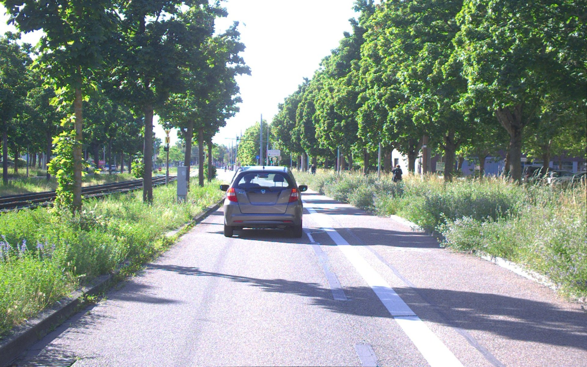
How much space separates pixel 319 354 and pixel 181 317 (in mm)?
2488

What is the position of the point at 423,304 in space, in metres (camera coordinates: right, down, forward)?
(1.49, 1.39, 11.77)

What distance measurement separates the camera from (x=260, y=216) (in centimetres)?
2109

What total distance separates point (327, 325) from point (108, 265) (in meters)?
4.19

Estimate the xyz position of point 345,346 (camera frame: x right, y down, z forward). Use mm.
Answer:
(457, 1414, 8946)

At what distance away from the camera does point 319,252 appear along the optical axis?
1871 cm

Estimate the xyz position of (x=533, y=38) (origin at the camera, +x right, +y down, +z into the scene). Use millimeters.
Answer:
(8251, -4790, 35737)

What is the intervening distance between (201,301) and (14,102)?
1947 inches

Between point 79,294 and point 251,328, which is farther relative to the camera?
point 79,294

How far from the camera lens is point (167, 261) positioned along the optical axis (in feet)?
53.5

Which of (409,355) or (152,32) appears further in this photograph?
(152,32)

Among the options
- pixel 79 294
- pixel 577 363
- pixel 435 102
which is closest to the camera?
pixel 577 363

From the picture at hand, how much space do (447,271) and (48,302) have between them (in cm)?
699

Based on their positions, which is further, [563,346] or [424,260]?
[424,260]

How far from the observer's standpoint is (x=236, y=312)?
11.0 metres

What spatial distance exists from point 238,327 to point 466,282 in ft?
15.8

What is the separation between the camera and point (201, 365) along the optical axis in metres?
8.15

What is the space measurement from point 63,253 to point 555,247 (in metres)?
6.01

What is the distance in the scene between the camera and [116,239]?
1505 centimetres

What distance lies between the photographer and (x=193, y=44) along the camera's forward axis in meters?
28.2

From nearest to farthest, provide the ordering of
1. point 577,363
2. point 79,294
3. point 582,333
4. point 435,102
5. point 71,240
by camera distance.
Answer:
point 577,363 → point 582,333 → point 79,294 → point 71,240 → point 435,102

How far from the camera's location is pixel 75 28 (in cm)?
1673

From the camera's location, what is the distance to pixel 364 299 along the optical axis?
39.9ft
